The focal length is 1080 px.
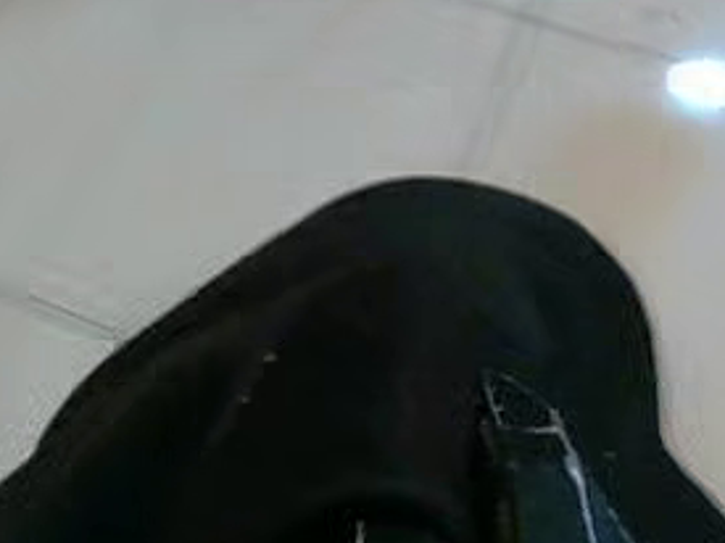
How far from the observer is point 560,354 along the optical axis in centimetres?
13.8

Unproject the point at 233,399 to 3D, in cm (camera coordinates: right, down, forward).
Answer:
(-1.3, 1.3, 11.2)

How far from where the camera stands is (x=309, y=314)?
0.120 metres

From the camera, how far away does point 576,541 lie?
79mm

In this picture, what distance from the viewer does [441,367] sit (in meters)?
0.108

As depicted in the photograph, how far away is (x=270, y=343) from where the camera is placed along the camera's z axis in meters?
0.116

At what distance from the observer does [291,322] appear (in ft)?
0.389

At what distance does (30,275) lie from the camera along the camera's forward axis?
0.964 m

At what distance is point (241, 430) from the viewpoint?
103 millimetres

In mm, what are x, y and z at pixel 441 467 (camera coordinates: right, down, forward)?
(7, 16, 89)

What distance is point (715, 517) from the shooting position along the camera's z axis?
15.2cm
